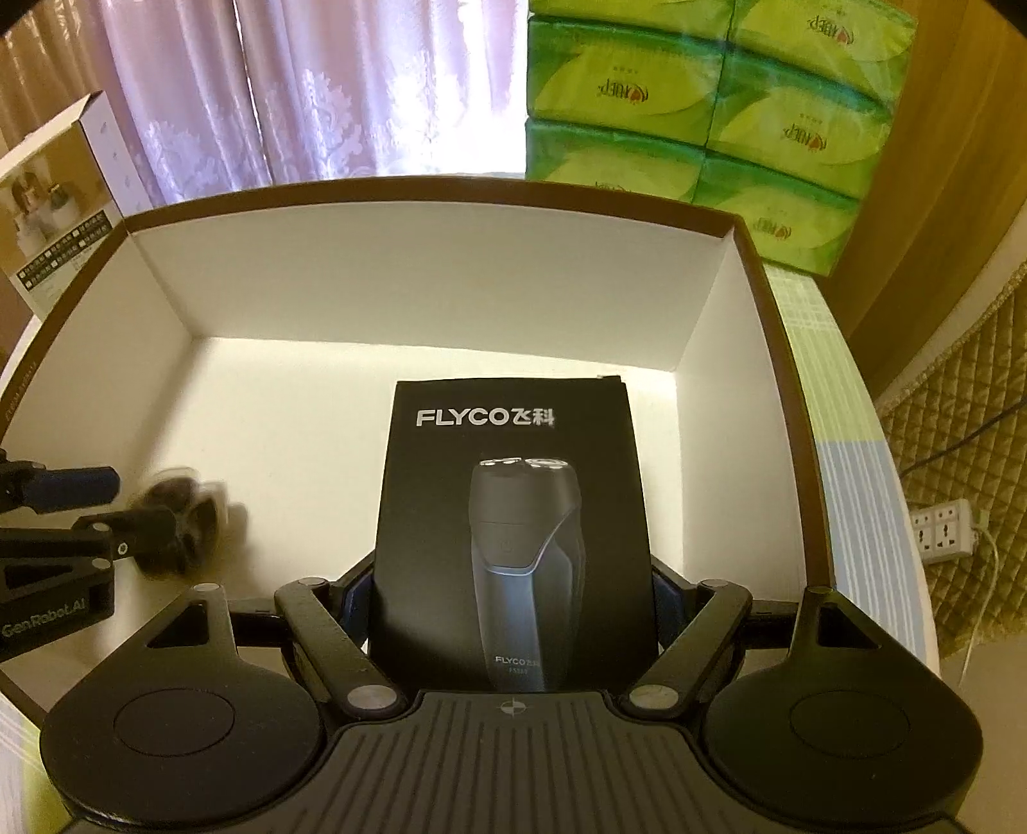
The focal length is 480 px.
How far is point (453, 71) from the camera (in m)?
0.90
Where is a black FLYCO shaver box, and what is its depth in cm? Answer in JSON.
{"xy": [511, 551], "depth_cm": 11.5}
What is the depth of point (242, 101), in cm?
84.2
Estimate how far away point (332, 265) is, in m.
0.23
